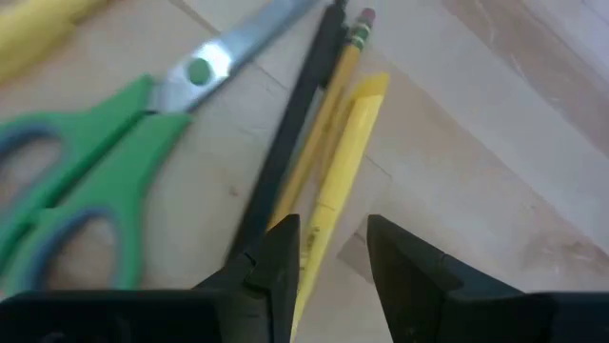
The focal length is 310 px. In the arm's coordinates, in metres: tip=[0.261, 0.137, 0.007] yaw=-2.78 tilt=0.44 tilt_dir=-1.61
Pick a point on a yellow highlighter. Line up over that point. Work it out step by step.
Yellow highlighter: pixel (366, 99)
Where the gripper would land: (323, 221)
Offset right in the image ≈ 0.018 m
Offset up in the image ≈ 0.051 m
Image right, in the arm's axes = (cos(yaw), sin(yaw)) = (cos(-2.78), sin(-2.78)) = (-0.935, -0.354)
Image up, in the arm's axes = (-sin(yaw), cos(yaw)) = (0.354, -0.935)
Move = offset right × image right + offset up × image up = 0.018 × (-0.935, -0.354) + 0.051 × (0.354, -0.935) = (0.001, -0.054) m
Target = tip + move = (0.261, 0.137) + (0.001, -0.054) = (0.262, 0.083) m
Distance to move = √(0.001² + (-0.054)²) = 0.054 m
Lined up before the move (within 0.02 m)? 0.054 ≥ 0.02, so no
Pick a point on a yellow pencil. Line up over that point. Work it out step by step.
Yellow pencil: pixel (360, 32)
Where the gripper would land: (323, 221)
Offset right in the image ≈ 0.019 m
Offset up in the image ≈ 0.085 m
Image right, in the arm's axes = (cos(yaw), sin(yaw)) = (cos(-2.78), sin(-2.78)) = (-0.935, -0.354)
Image up, in the arm's axes = (-sin(yaw), cos(yaw)) = (0.354, -0.935)
Move = offset right × image right + offset up × image up = 0.019 × (-0.935, -0.354) + 0.085 × (0.354, -0.935) = (0.012, -0.086) m
Target = tip + move = (0.261, 0.137) + (0.012, -0.086) = (0.273, 0.051) m
Distance to move = √(0.012² + (-0.086)²) = 0.087 m
Lined up before the move (within 0.02 m)? 0.087 ≥ 0.02, so no
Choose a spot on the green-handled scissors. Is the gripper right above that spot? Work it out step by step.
Green-handled scissors: pixel (117, 139)
Where the gripper would land: (323, 221)
Offset right in the image ≈ -0.080 m
Offset up in the image ≈ 0.031 m
Image right, in the arm's axes = (cos(yaw), sin(yaw)) = (cos(-2.78), sin(-2.78)) = (-0.935, -0.354)
Image up, in the arm's axes = (-sin(yaw), cos(yaw)) = (0.354, -0.935)
Move = offset right × image right + offset up × image up = -0.080 × (-0.935, -0.354) + 0.031 × (0.354, -0.935) = (0.086, -0.001) m
Target = tip + move = (0.261, 0.137) + (0.086, -0.001) = (0.347, 0.136) m
Distance to move = √(0.086² + (-0.001)²) = 0.086 m
Lined up (within 0.02 m)? 0.086 ≥ 0.02, so no
